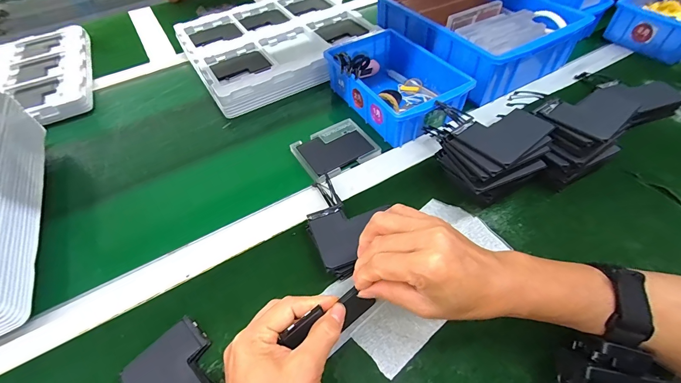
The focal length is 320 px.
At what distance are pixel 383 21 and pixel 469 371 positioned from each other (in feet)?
1.846

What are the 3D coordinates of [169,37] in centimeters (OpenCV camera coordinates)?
(-35.0, -31.6, 66.0)

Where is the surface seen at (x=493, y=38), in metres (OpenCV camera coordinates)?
(0.223, -0.223, 0.468)

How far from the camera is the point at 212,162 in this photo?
1.596ft

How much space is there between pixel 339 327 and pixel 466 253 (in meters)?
0.110

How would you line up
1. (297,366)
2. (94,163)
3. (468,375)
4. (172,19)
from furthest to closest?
(172,19)
(94,163)
(468,375)
(297,366)

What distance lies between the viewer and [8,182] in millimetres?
345

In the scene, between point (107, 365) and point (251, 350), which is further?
point (107, 365)

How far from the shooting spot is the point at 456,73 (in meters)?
0.447

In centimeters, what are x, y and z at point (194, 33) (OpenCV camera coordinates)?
(-27.6, -29.9, 60.9)

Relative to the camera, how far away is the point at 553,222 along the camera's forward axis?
359 mm

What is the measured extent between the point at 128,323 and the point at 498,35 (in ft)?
1.920

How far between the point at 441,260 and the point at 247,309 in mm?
197

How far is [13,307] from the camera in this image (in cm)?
28.6

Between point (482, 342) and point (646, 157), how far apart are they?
33.7 cm

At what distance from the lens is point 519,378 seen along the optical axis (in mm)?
268

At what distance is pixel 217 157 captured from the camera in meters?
0.487

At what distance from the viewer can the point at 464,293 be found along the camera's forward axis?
0.733 feet

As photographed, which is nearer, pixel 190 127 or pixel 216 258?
pixel 216 258

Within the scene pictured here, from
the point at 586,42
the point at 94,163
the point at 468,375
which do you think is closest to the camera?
the point at 468,375

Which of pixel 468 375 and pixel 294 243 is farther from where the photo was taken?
pixel 294 243

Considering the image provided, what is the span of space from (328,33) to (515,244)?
1.605 ft

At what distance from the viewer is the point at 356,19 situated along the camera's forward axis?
61.6 cm
